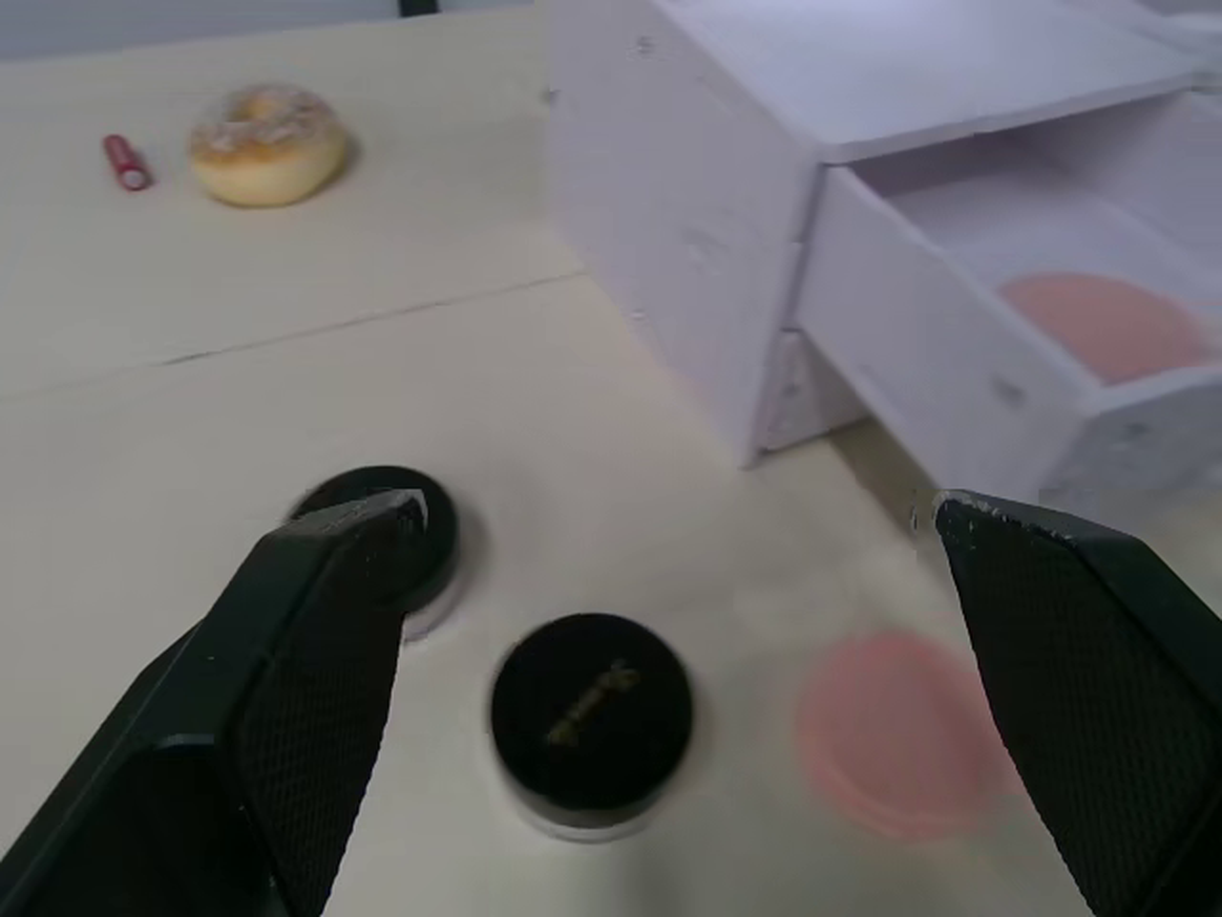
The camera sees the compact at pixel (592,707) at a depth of 7.5 inches.
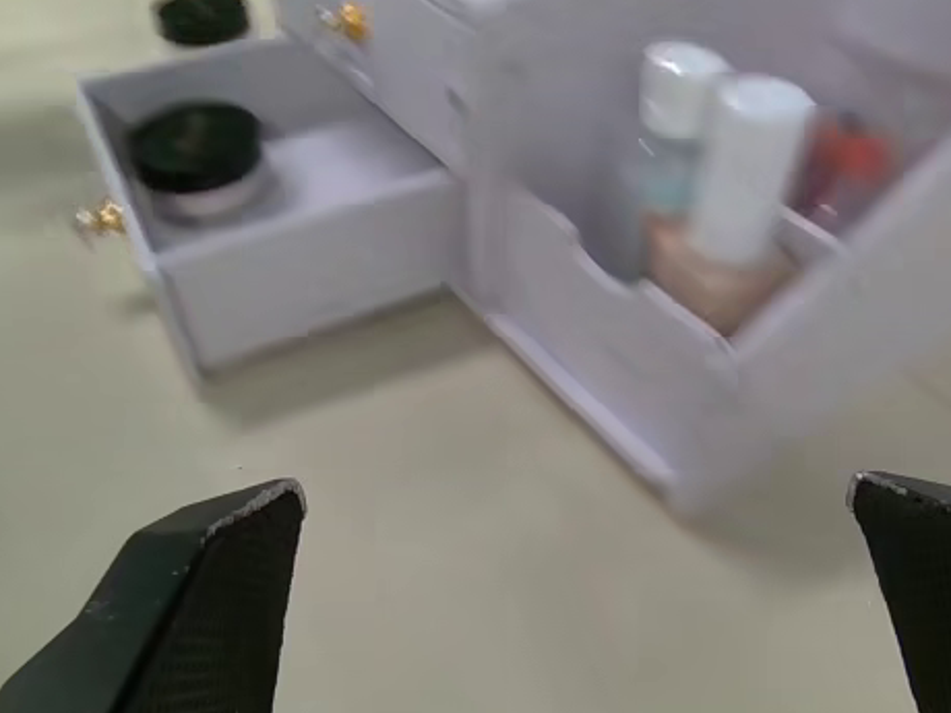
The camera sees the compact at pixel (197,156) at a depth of 12.4 inches.
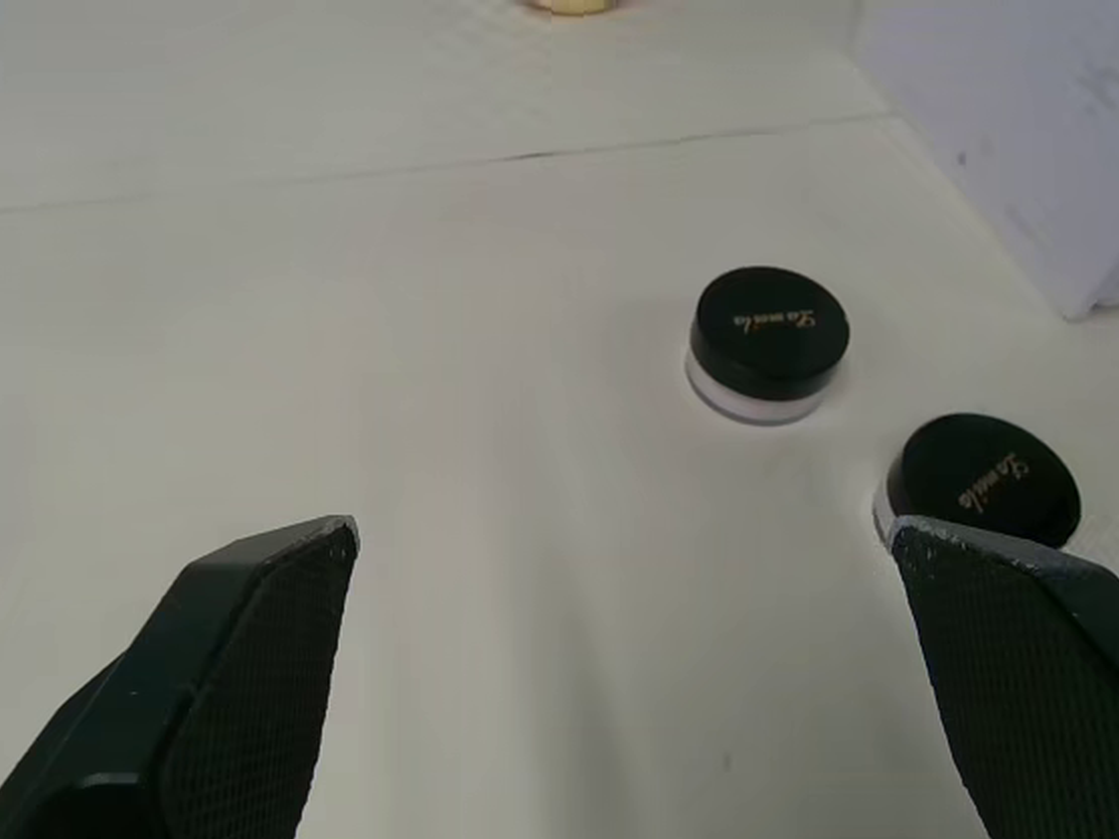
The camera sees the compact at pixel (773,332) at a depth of 10.3 inches.
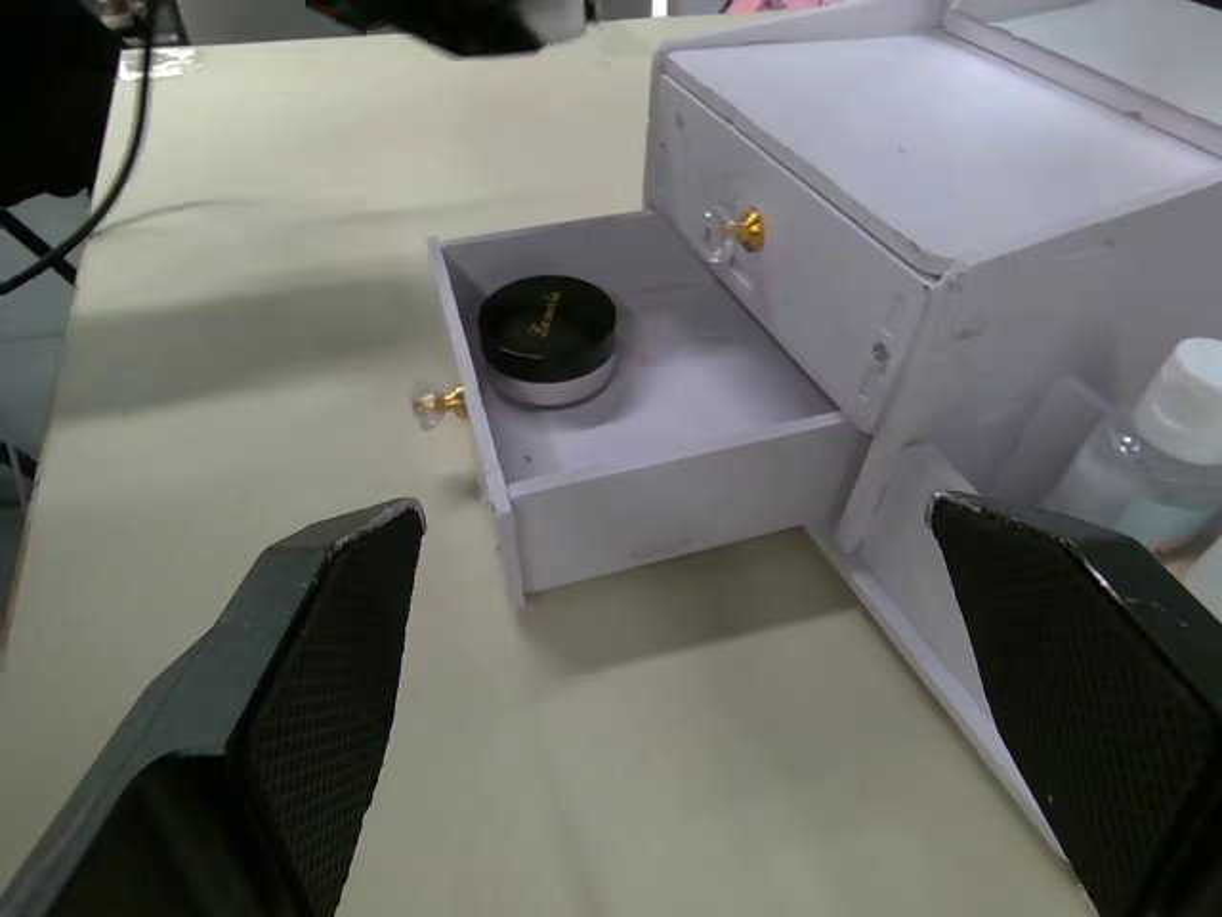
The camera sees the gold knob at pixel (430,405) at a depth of 10.4 inches.
